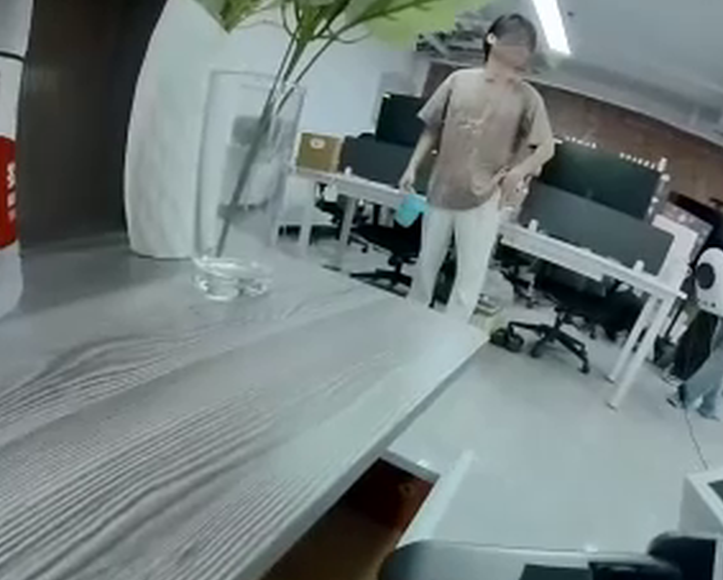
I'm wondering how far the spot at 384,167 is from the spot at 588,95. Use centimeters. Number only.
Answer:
336
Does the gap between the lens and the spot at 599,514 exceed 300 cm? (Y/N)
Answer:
N.
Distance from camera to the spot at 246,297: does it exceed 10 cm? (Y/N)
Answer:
Y.
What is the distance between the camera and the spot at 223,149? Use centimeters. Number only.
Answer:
23
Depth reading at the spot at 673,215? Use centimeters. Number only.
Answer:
174
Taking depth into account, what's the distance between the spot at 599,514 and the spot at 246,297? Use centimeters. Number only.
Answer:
158
